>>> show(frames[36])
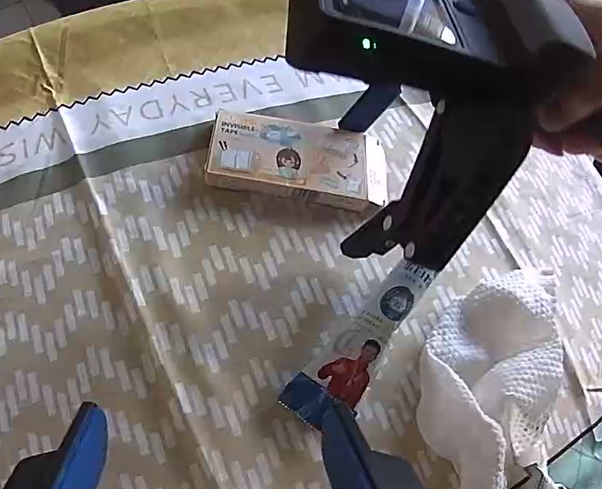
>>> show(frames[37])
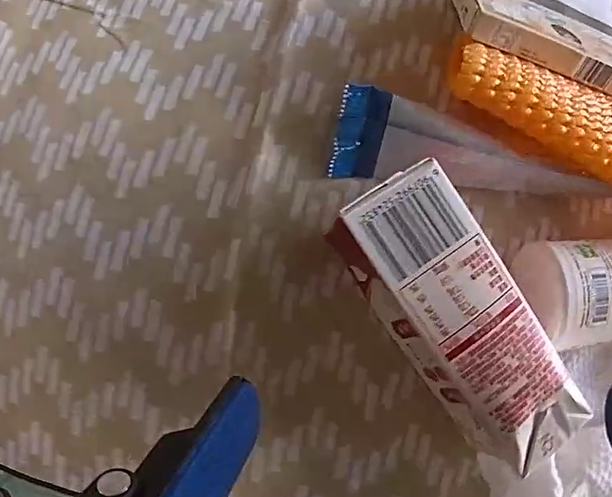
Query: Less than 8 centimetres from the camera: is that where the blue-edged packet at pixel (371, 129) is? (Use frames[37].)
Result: no
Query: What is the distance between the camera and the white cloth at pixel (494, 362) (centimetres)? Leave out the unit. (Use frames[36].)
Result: 26.4
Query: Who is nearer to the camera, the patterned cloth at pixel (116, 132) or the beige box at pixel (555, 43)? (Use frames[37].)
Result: beige box
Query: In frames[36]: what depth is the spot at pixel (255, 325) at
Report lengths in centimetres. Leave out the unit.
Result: 25.9
